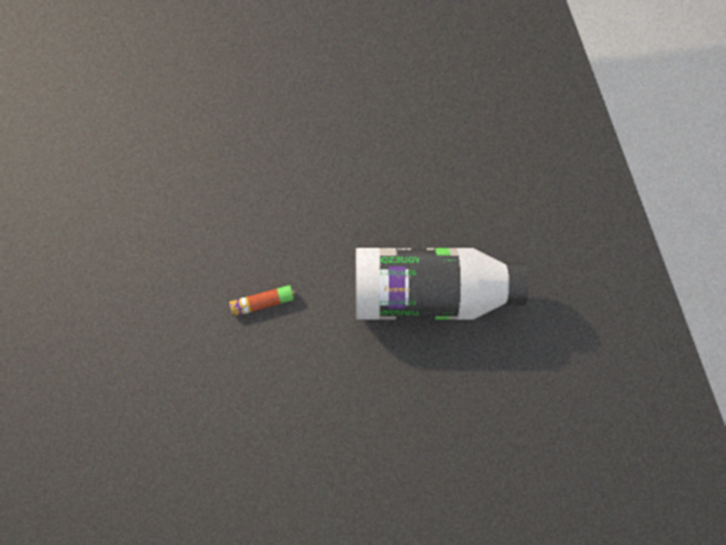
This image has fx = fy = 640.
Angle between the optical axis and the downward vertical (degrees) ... 25°
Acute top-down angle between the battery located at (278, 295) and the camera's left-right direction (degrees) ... 17°
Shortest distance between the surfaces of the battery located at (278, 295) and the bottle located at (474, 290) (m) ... 0.044 m
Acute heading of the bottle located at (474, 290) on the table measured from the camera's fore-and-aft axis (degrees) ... 90°
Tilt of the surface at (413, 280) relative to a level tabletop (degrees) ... 19°
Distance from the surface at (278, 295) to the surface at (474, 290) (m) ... 0.136 m
